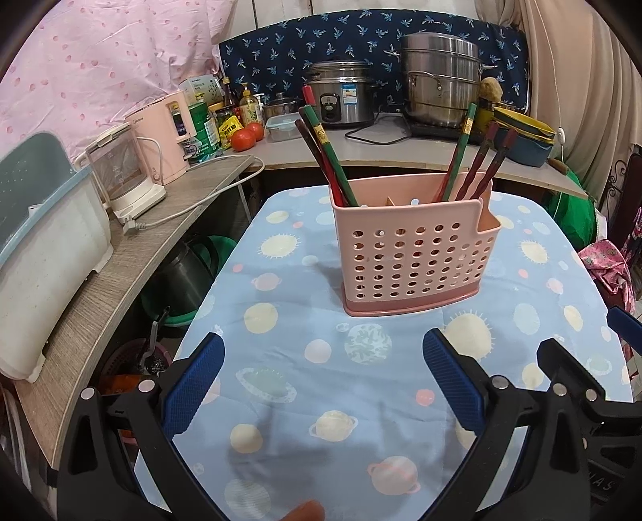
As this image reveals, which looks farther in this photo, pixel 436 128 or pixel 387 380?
pixel 436 128

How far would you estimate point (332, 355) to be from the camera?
10.10 inches

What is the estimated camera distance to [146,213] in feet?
1.49

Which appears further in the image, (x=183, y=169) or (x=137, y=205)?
(x=183, y=169)

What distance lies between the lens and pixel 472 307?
266 mm

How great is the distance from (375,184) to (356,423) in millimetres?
240

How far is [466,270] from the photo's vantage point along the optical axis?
0.25 meters

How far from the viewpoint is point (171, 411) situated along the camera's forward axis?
57mm

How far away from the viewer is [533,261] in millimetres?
299

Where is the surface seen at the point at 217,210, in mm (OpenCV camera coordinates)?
(-325, -155, 709)

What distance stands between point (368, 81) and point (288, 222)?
0.64 metres

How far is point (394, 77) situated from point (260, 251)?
0.99 meters

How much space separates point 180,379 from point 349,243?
180mm

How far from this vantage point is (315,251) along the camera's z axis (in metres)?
0.39

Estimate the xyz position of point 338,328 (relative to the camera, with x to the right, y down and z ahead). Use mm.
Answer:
(19, 79, 278)

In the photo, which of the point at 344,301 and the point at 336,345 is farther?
the point at 344,301

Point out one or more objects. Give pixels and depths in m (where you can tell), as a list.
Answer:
- rice cooker (341,98): 0.700 m
- kettle (120,172): 0.504 m
- planet-print tablecloth (361,400): 0.214 m
- white dish bin (44,256)
- wooden counter (120,248): 0.363 m
- pink perforated utensil basket (413,256): 0.228 m

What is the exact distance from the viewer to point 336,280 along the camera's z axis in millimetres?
337
